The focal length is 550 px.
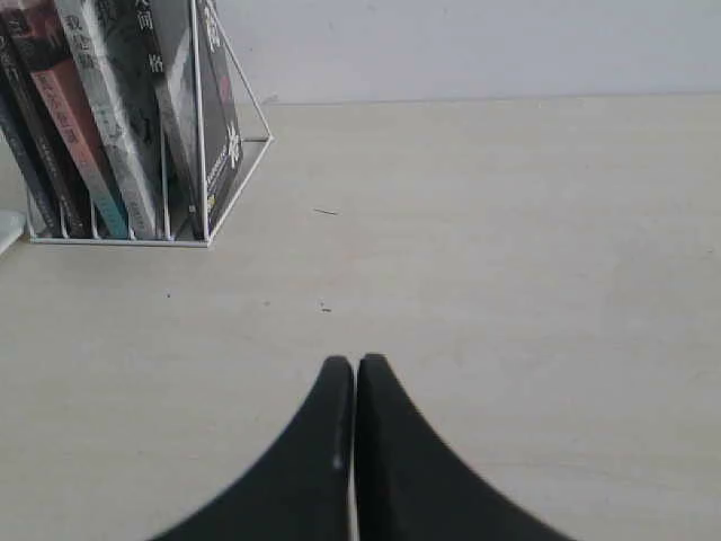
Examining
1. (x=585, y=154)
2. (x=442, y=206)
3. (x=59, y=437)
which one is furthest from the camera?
(x=585, y=154)

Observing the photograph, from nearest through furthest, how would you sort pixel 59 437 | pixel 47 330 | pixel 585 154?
pixel 59 437 < pixel 47 330 < pixel 585 154

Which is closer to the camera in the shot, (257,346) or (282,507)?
(282,507)

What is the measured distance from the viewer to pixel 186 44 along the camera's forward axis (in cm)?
41.9

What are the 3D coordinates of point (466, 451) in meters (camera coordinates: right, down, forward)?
(0.058, 0.109, 0.298)

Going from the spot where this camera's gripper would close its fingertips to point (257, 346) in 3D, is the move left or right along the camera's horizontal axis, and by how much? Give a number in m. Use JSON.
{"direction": "left", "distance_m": 0.067}

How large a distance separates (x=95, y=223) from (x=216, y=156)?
11.7 cm

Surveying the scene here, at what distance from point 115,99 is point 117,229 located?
0.387 feet

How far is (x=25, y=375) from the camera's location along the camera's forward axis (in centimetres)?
36.2

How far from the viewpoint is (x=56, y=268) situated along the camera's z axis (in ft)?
1.483

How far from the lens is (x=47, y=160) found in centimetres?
42.9

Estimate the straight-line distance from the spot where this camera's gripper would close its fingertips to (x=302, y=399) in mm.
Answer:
222

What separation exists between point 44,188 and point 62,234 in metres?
0.046

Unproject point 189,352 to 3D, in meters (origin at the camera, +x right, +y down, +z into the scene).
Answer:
(-0.112, 0.070, 0.369)

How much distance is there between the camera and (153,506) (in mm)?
284

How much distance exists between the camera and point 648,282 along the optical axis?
39.2cm

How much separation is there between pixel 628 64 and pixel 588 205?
0.237 metres

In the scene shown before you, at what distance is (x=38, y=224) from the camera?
0.498 meters

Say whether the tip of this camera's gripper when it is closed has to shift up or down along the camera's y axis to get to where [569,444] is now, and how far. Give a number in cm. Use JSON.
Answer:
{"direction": "down", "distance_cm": 7.3}

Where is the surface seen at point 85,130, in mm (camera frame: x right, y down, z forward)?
(-199, -85, 408)

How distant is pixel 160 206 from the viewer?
1.516ft

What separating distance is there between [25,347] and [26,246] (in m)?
0.130

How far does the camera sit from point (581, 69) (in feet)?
2.038

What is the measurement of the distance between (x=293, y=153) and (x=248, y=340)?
0.265m

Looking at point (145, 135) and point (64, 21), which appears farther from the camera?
point (145, 135)

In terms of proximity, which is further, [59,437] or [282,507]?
[59,437]

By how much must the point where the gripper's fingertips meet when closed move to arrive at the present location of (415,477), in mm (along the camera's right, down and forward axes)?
(8, -2, -47)
